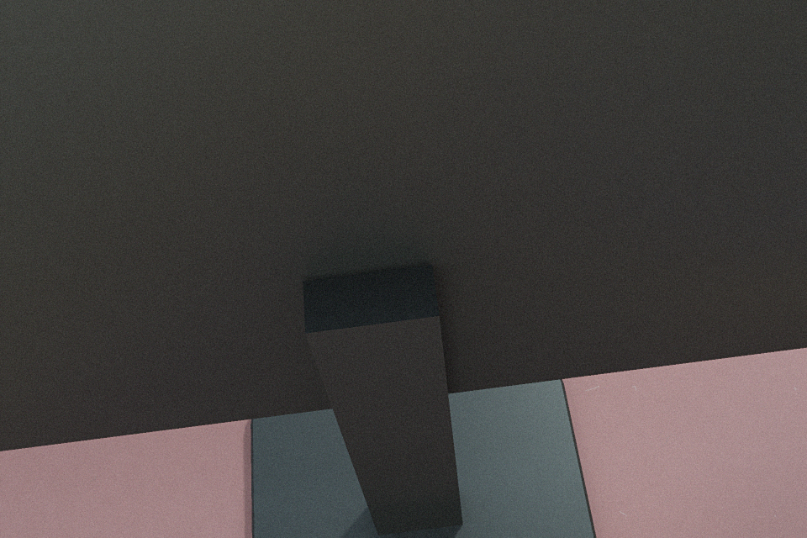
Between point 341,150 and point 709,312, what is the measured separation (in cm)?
22.1

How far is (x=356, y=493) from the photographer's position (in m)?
0.632

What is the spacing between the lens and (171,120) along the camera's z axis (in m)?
0.316

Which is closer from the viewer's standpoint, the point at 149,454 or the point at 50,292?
the point at 50,292

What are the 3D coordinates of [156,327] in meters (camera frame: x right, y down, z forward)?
(-0.110, 0.026, 0.425)

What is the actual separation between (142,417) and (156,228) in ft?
0.554

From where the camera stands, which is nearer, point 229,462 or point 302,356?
point 302,356

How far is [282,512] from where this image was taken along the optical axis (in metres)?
0.629

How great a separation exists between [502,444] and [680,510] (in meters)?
0.121

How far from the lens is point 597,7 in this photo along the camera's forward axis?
293mm

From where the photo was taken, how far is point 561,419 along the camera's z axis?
2.124 feet

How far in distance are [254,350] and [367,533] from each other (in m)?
0.217

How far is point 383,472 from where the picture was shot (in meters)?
0.525

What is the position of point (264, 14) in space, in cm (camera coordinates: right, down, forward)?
(-4.1, -7.5, 28.3)

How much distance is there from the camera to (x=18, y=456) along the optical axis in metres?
0.679

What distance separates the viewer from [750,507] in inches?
24.19

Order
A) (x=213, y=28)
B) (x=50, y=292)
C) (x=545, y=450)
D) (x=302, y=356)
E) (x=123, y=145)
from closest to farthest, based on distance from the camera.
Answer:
(x=213, y=28) < (x=123, y=145) < (x=50, y=292) < (x=302, y=356) < (x=545, y=450)

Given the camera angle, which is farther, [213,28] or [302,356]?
[302,356]

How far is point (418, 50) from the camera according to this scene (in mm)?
301

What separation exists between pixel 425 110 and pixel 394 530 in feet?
1.189

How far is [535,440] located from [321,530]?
0.153 meters

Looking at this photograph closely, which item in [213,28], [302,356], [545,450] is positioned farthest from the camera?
[545,450]

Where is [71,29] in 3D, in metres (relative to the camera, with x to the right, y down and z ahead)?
(-0.097, -0.070, 0.280)
